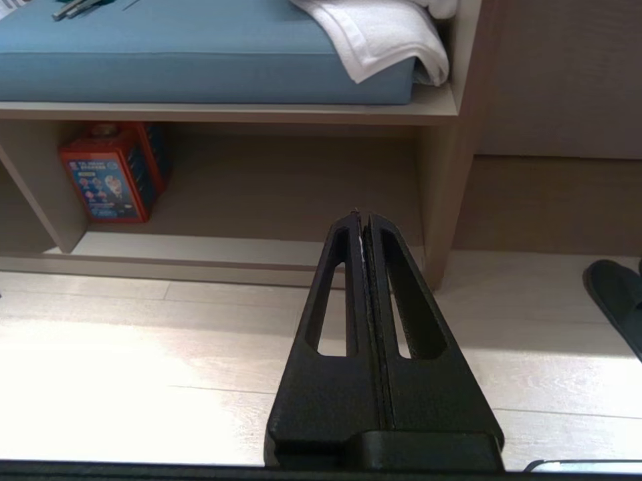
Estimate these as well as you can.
**Question:** i need the depth for the spot at (216, 288)
Give it in meters. No need to be exact.
**Answer:** About 0.97 m.

**Question:** From the camera, how far is the spot at (615, 335)? Give it in meters. No need to be exact.
**Answer:** About 0.85 m.

**Question:** distance camera the spot at (501, 73)
Give it in meters. No need to be exact.
**Answer:** About 1.10 m.

**Question:** Between the spot at (216, 288) and the spot at (615, 335), what's the distance? Give it in meters. No need to be exact.
**Answer:** About 0.83 m.

**Question:** Give me the range from the camera to the spot at (434, 182). Give it in meters. No need to be exact.
**Answer:** About 0.83 m.

